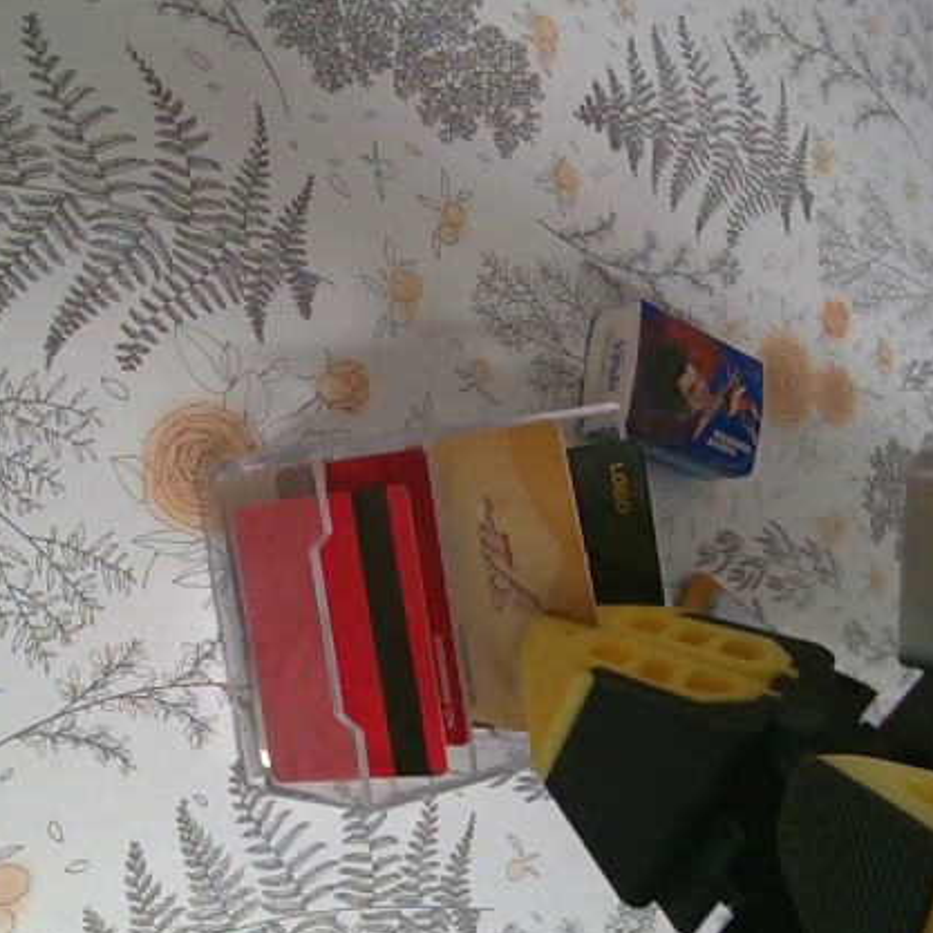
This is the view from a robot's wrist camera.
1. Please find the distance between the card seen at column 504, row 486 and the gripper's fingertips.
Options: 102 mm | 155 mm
155 mm
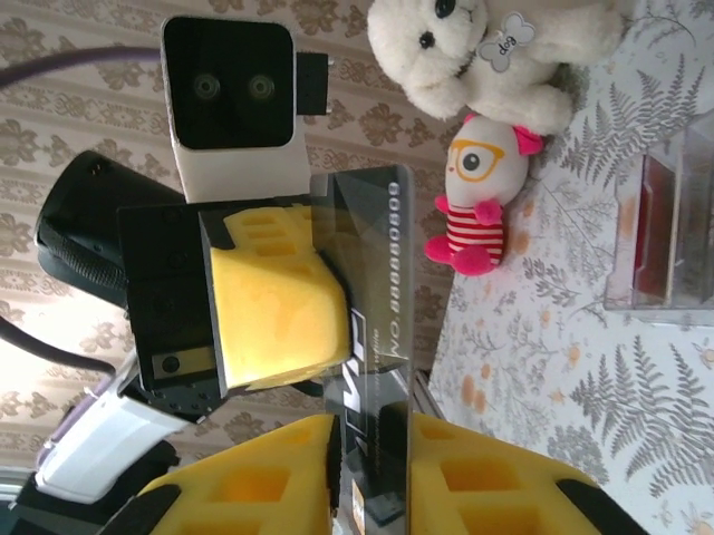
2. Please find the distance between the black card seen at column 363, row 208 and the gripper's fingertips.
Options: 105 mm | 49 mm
49 mm
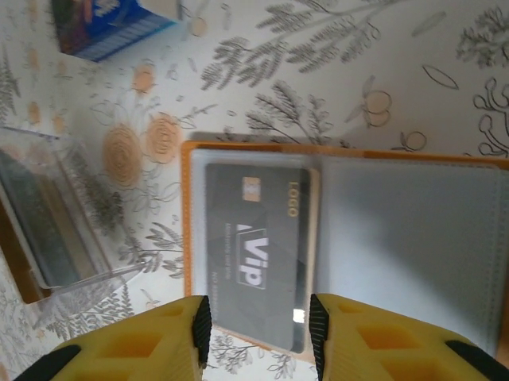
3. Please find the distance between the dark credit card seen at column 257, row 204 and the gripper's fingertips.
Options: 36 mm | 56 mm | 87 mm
56 mm
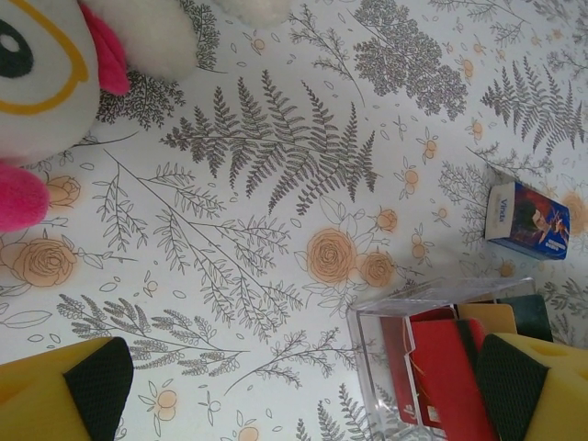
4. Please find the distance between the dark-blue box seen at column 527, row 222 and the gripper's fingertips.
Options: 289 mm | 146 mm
289 mm
